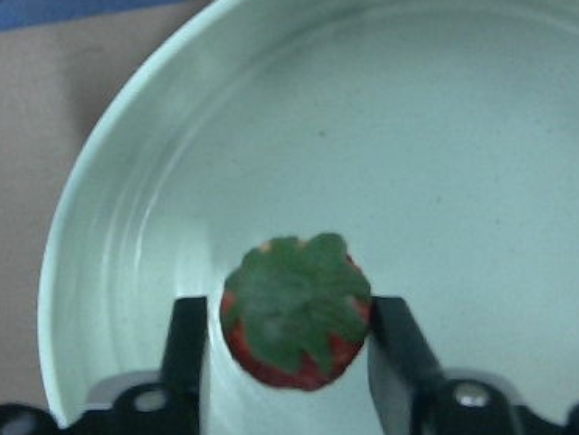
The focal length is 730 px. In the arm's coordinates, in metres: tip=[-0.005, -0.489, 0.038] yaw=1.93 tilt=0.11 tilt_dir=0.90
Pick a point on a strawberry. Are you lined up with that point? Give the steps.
Strawberry: at (294, 304)
Where the gripper would land: (292, 339)
Offset right in the image: about 0.000 m
Offset up in the image: about 0.012 m
Image right, in the arm's axes = (cos(yaw), sin(yaw)) = (cos(1.93), sin(1.93)) = (-0.352, 0.936)
Image up, in the arm's axes = (-sin(yaw), cos(yaw)) = (-0.936, -0.352)
Move = offset right * image right + offset up * image up = 0.000 * (-0.352, 0.936) + 0.012 * (-0.936, -0.352) = (-0.011, -0.004) m
New position = tip + move = (-0.005, -0.489) + (-0.011, -0.004) = (-0.016, -0.493) m
Distance to move = sqrt((-0.011)^2 + (-0.004)^2) = 0.012 m
Lined up (within 0.02 m)? 0.012 < 0.02, so yes
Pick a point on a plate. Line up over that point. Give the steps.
Plate: at (473, 94)
Where the gripper would land: (292, 339)
Offset right in the image: about 0.047 m
Offset up in the image: about 0.046 m
Image right, in the arm's axes = (cos(yaw), sin(yaw)) = (cos(1.93), sin(1.93)) = (-0.352, 0.936)
Image up, in the arm's axes = (-sin(yaw), cos(yaw)) = (-0.936, -0.352)
Move = offset right * image right + offset up * image up = 0.047 * (-0.352, 0.936) + 0.046 * (-0.936, -0.352) = (-0.060, 0.028) m
New position = tip + move = (-0.005, -0.489) + (-0.060, 0.028) = (-0.065, -0.461) m
Distance to move = sqrt((-0.060)^2 + 0.028^2) = 0.066 m
Already lined up (within 0.02 m)? 0.066 >= 0.02, so no
